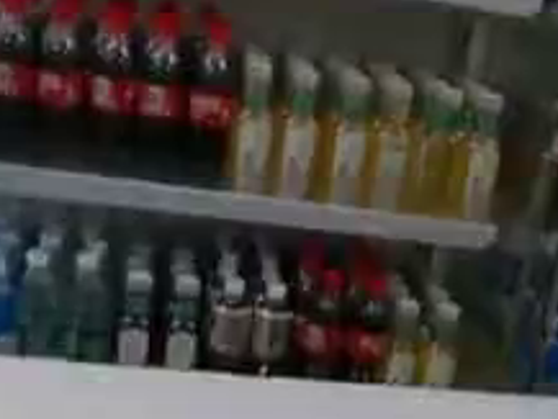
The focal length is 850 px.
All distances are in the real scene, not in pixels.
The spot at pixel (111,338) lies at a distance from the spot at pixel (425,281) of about 55 centimetres.
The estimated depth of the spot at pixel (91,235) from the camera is 139 centimetres.
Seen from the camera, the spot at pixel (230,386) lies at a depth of 53 centimetres.
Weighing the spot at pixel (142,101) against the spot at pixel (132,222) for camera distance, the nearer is the spot at pixel (142,101).
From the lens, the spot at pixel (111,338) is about 133 centimetres away.
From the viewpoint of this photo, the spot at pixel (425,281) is 150 centimetres away.
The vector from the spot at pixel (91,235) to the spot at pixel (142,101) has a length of 27 centimetres.
